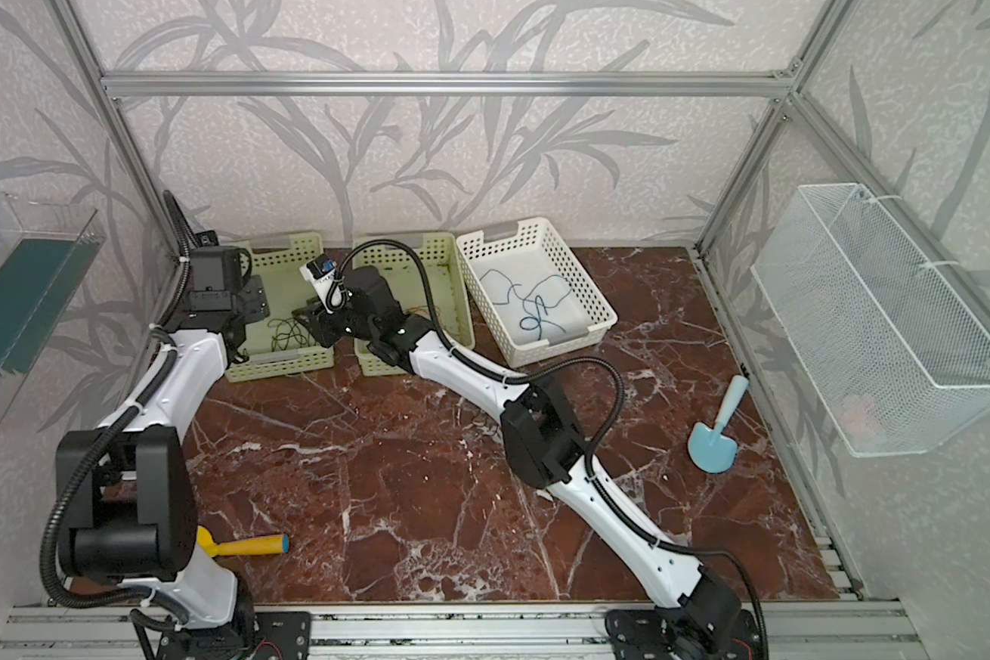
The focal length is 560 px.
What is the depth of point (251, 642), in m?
0.681
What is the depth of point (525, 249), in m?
1.207
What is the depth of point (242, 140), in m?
1.076
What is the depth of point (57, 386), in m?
0.889
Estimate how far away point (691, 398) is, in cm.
100.3
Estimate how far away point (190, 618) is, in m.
0.601
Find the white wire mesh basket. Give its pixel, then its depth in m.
(896, 354), 0.641 m
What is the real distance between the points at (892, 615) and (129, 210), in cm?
143.1
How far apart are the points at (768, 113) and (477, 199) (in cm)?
55.6
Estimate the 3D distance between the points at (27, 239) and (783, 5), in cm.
121.9
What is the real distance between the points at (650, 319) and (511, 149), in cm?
43.9
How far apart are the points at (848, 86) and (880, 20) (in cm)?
9.6
